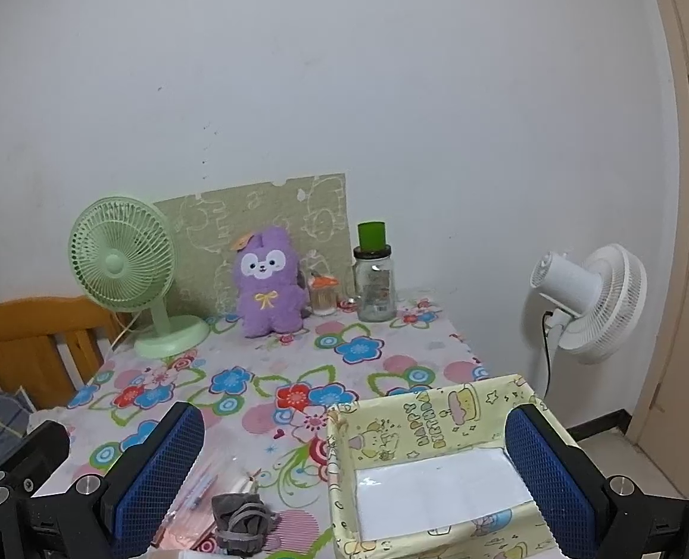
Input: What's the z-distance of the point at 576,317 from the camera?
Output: approximately 71 cm
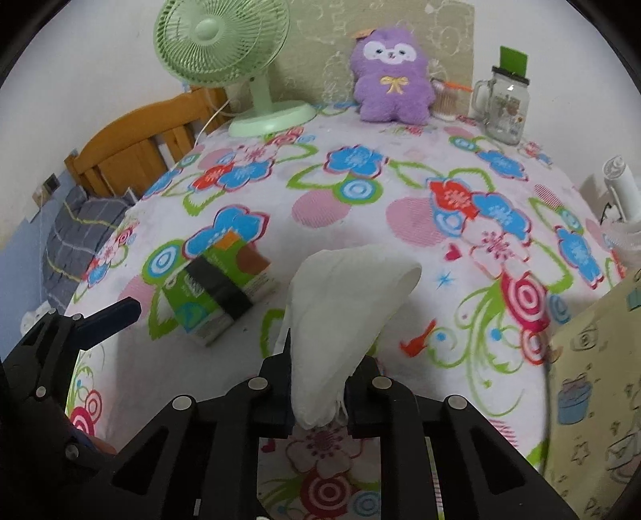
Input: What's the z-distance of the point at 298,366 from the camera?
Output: approximately 8 cm
